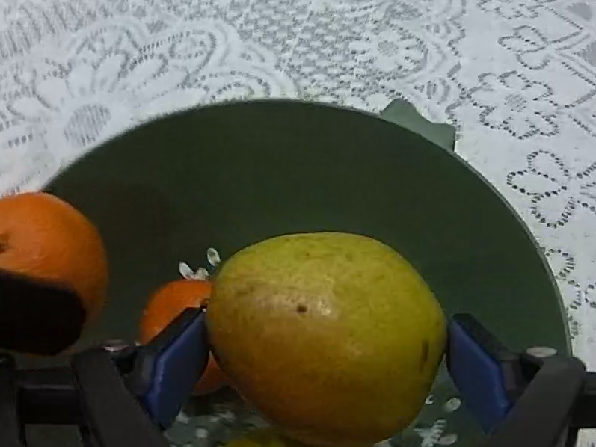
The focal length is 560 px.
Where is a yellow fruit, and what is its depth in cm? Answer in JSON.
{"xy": [327, 329], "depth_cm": 12.2}
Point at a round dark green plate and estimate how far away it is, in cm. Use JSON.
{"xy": [227, 177], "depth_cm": 23.7}
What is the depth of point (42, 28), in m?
0.41
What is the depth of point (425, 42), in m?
0.39
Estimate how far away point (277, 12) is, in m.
0.42
